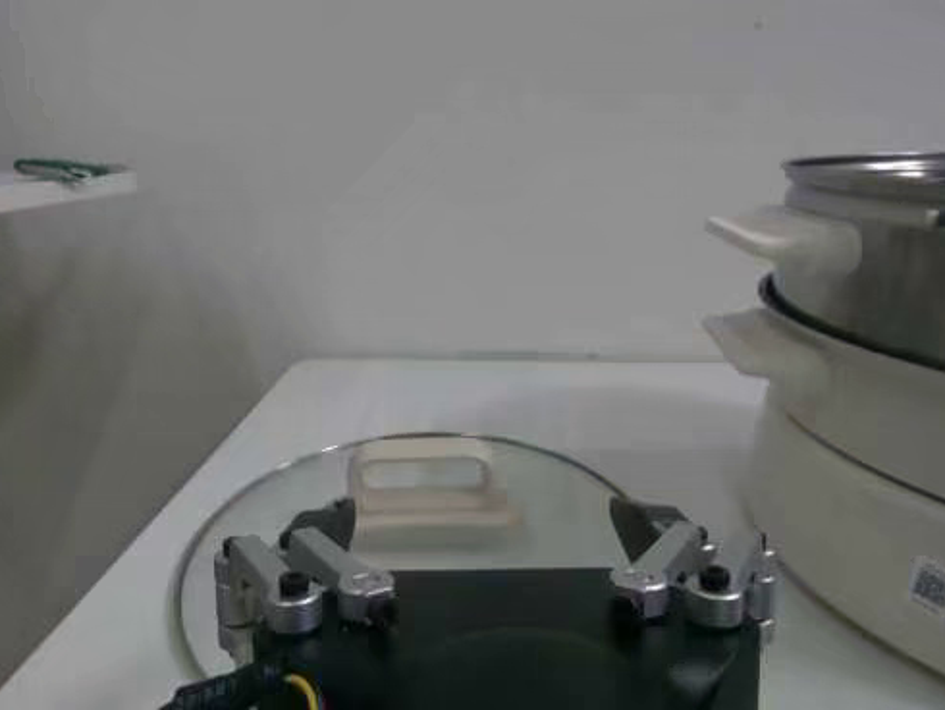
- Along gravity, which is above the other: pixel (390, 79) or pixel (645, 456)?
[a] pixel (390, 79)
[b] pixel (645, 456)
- [a]
